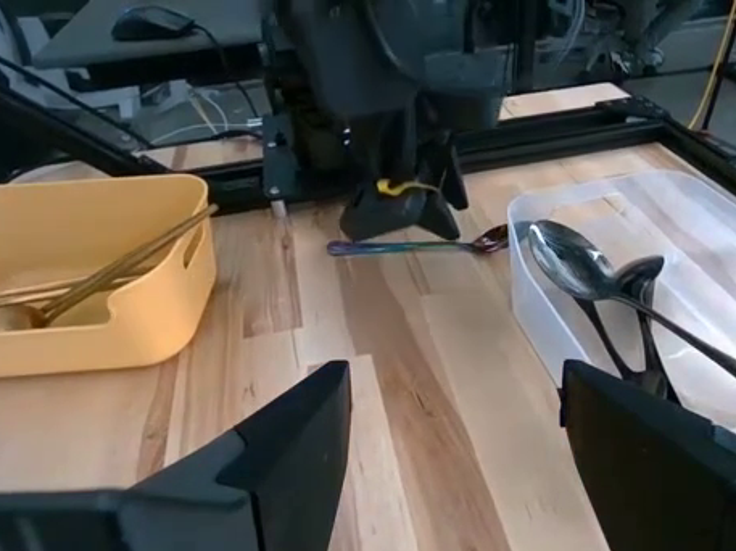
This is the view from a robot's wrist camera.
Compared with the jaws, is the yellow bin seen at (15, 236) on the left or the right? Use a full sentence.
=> From the hand's current position, the yellow bin seen at (15, 236) is to the left.
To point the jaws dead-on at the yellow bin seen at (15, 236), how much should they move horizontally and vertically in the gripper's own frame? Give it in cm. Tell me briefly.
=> It's 32.6 cm left and 4.8 cm down.
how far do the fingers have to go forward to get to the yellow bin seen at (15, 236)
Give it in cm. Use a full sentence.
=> The axial distance from the jaws to the yellow bin seen at (15, 236) is 29.9 cm.
